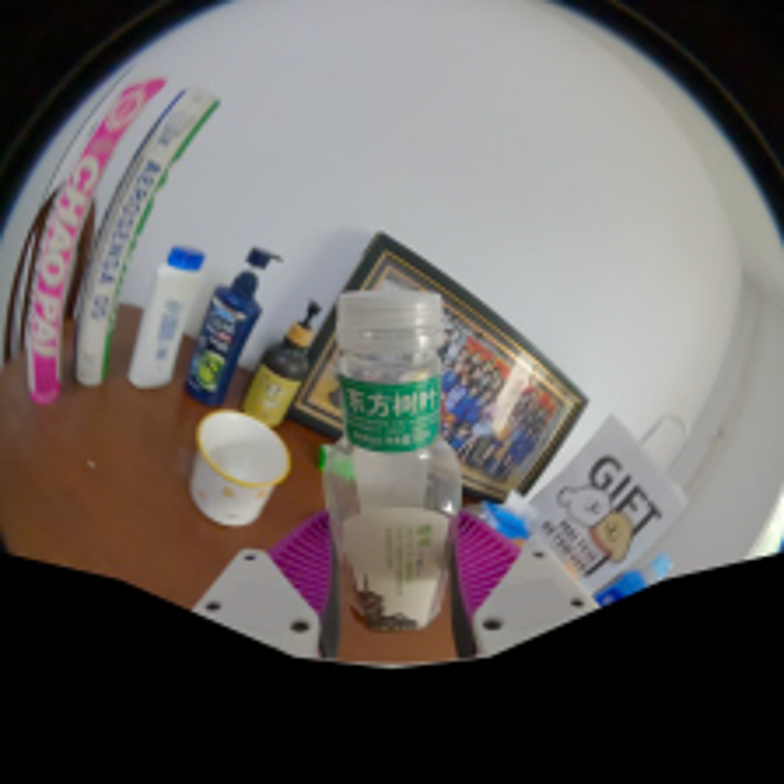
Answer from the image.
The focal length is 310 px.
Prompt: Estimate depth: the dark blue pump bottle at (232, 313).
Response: ~34.2 centimeters

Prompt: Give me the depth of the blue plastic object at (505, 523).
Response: ~48.6 centimeters

